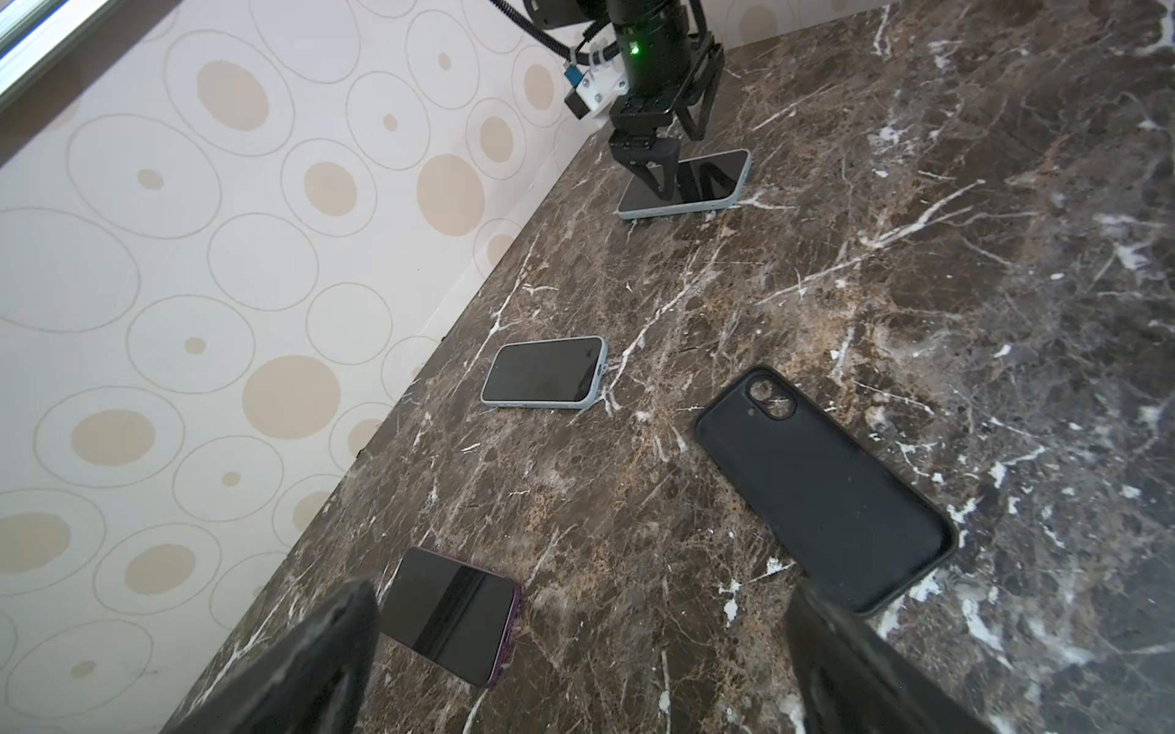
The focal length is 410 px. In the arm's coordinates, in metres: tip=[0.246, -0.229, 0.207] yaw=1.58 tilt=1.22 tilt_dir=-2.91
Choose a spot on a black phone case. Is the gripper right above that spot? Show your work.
Black phone case: pixel (863, 531)
Going straight down, the gripper lands at: (764, 674)
Gap right in the image ~ 0.072 m
Gap up in the image ~ 0.059 m
Image right, in the arm's axes = (cos(yaw), sin(yaw)) = (cos(1.58), sin(1.58)) = (-0.009, 1.000)
Image up, in the arm's axes = (-sin(yaw), cos(yaw)) = (-1.000, -0.009)
Move = gap right * image right + gap up * image up = 0.072 * (-0.009, 1.000) + 0.059 * (-1.000, -0.009) = (-0.060, 0.071) m
New position = tip + move = (0.246, -0.229) + (-0.060, 0.071) = (0.186, -0.158) m
Length of the move = sqrt((-0.060)**2 + 0.071**2) = 0.093 m
Lined up (within 0.02 m)? 0.093 >= 0.02, so no
